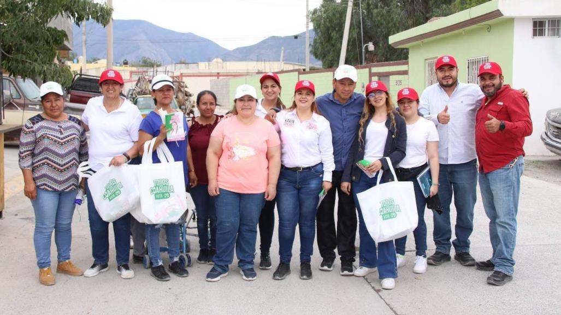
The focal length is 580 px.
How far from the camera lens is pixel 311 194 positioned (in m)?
5.21

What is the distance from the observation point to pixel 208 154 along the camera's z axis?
5102mm

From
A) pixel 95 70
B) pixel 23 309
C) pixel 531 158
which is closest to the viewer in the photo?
pixel 23 309

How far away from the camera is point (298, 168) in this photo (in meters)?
5.16

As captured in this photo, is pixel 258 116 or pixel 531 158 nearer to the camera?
pixel 258 116

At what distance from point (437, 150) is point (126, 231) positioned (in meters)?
2.95

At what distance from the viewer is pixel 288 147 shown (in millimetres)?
5176

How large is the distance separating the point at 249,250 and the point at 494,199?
7.37ft

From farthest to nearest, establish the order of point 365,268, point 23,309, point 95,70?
point 95,70, point 365,268, point 23,309

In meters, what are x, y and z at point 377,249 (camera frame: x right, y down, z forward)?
(0.94, 0.90, 5.61)

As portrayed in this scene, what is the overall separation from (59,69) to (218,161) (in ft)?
14.4

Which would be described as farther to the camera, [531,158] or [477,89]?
[531,158]

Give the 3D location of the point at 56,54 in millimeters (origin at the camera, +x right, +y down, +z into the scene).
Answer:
(-3268, -1498, 8438)

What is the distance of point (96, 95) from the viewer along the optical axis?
1852 cm

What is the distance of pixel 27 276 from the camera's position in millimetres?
5281

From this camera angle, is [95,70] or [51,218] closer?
[51,218]

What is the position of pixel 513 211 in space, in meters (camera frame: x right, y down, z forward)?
(2.07, 0.48, 5.13)

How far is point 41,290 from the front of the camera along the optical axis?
195 inches

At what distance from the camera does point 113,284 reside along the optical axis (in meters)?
5.08

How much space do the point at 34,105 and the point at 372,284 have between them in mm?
12254

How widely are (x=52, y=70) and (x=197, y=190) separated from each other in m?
3.76

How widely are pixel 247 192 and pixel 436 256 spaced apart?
2.03m

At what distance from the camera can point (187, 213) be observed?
535 cm
